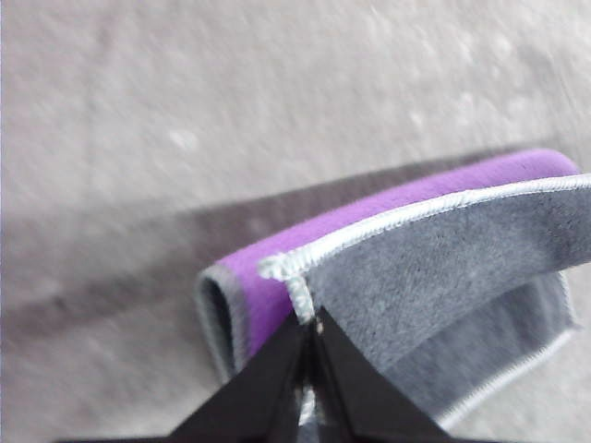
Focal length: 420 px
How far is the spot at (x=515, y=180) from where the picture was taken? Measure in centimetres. Maybe 23.6 centimetres.
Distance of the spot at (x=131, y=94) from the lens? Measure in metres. 0.151 metres or so.
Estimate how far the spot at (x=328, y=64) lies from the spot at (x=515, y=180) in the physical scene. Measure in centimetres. Best guess: 12.4 centimetres.
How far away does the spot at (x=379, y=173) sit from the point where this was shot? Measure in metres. Roughly 0.207 metres.
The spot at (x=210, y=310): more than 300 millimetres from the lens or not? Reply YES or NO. NO.
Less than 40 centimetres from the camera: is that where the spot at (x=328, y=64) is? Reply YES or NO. YES.
